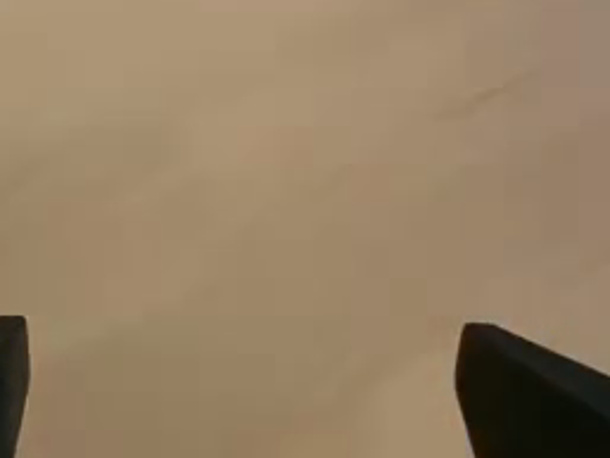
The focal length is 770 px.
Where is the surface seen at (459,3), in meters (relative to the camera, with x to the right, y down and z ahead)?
(0.043, -0.065, 0.230)

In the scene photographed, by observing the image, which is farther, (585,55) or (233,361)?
(585,55)

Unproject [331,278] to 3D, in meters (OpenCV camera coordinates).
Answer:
(0.006, 0.014, 0.219)

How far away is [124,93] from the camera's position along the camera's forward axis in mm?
186

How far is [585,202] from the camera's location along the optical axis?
26.0 centimetres

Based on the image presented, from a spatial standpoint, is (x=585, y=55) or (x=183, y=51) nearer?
(x=183, y=51)

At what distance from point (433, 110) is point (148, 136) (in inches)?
3.38

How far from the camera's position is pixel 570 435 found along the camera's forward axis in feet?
0.283

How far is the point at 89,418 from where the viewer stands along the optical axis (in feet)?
0.620

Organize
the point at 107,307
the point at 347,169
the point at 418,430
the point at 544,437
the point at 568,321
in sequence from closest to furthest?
the point at 544,437 < the point at 107,307 < the point at 347,169 < the point at 418,430 < the point at 568,321

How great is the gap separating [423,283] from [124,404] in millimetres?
94

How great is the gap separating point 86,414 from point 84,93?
8.0 centimetres

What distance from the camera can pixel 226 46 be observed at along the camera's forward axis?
198 millimetres

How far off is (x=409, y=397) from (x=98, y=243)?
10.5cm

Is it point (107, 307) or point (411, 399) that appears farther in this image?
point (411, 399)

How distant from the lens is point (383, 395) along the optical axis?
0.231 meters

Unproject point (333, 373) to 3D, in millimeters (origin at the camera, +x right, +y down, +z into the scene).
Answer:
(7, 41, 222)

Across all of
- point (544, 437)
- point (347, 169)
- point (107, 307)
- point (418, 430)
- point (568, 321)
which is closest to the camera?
point (544, 437)

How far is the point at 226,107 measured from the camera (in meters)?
0.199

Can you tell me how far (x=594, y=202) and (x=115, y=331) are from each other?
0.159m

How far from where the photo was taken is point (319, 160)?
0.700 ft

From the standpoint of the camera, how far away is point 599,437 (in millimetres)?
82

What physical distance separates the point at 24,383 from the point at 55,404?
9.0cm
